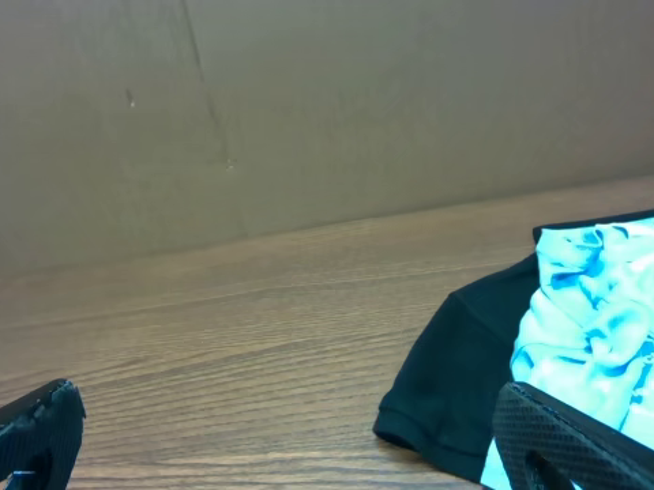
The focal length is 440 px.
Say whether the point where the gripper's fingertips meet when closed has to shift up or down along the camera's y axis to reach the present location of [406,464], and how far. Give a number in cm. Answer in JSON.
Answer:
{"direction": "down", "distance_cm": 10.4}

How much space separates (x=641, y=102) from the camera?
57.2 cm

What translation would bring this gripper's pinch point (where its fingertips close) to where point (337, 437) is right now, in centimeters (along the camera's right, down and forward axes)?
(1.5, 10.0, 21.4)

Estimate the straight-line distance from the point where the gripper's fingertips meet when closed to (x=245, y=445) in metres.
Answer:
0.250

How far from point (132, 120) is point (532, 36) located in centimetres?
49.5

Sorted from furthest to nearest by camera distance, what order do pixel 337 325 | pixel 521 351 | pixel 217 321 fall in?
pixel 217 321 → pixel 337 325 → pixel 521 351

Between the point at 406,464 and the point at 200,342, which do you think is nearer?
the point at 406,464

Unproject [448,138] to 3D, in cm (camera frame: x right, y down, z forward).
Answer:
(15.5, -13.8, 58.4)

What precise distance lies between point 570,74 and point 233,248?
18.74 inches

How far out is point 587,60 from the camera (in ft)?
1.788

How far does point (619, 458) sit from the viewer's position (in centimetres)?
6.5

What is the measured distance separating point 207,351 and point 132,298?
0.583 feet

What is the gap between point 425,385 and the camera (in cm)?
32.1

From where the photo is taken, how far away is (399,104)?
55.9 cm

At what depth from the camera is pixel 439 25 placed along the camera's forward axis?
517mm

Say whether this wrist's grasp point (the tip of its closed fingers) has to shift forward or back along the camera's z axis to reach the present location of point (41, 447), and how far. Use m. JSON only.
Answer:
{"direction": "back", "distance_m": 0.018}

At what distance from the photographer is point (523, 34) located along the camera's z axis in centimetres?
52.6

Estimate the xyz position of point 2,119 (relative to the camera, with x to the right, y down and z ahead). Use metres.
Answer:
(-0.431, -0.168, 0.545)

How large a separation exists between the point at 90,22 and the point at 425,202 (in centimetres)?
48.1

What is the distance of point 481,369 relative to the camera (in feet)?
1.106

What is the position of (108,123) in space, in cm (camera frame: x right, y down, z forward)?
(-28.7, -16.0, 55.4)

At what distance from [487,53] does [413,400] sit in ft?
1.389

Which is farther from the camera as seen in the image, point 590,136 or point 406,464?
point 590,136

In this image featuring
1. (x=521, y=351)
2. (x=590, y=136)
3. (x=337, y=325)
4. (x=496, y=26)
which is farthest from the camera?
(x=590, y=136)

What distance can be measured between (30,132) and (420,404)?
1.920 feet

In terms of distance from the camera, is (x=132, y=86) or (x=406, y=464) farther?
(x=132, y=86)

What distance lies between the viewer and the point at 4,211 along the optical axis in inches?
24.19
